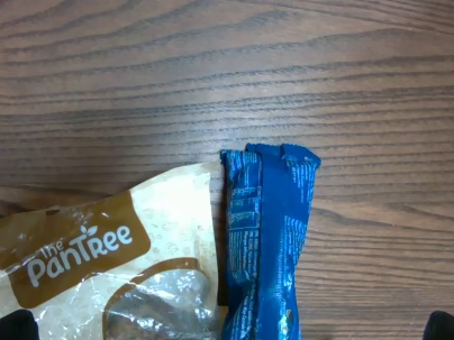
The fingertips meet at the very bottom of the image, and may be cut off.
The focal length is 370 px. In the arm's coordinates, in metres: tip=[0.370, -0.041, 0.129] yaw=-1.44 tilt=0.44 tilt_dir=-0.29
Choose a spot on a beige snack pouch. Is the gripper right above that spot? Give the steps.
Beige snack pouch: pixel (102, 264)
Going straight down, the gripper lands at: (186, 253)
Error right in the picture ≈ -0.043 m
Error up in the picture ≈ -0.003 m
Picture right, in the arm's axes = (cos(yaw), sin(yaw)) = (cos(-1.44), sin(-1.44)) = (0.130, -0.991)
Picture up, in the arm's axes = (-sin(yaw), cos(yaw)) = (0.991, 0.130)
Move = error right * picture right + error up * picture up = -0.043 * (0.130, -0.991) + (-0.003) * (0.991, 0.130) = (-0.009, 0.042) m
Target = tip + move = (0.370, -0.041) + (-0.009, 0.042) = (0.361, 0.001) m
Length of the move = sqrt((-0.009)^2 + 0.042^2) = 0.043 m
Lined up (within 0.02 m)? 0.043 >= 0.02, so no
